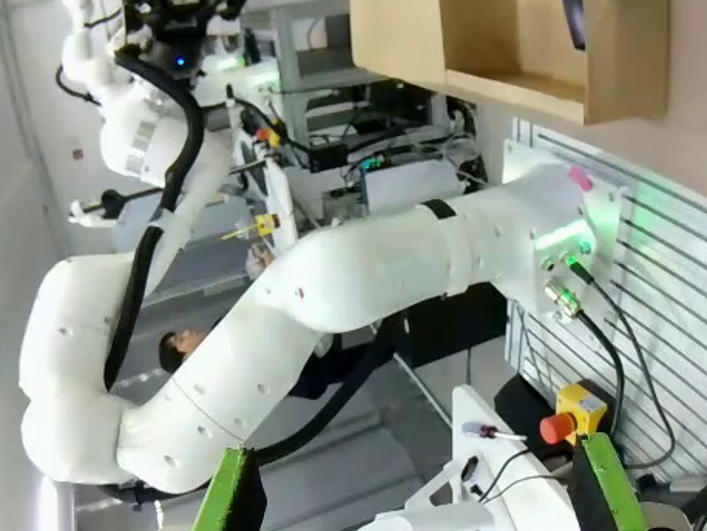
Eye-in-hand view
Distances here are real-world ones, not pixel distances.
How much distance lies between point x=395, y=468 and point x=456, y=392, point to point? 2.75 m
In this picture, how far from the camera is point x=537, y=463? 0.76 m
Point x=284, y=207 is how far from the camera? 2.37 m
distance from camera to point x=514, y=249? 0.66 m
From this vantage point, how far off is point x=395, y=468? 3.49 m
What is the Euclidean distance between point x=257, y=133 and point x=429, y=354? 1.20 m
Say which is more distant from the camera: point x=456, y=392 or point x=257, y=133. point x=257, y=133
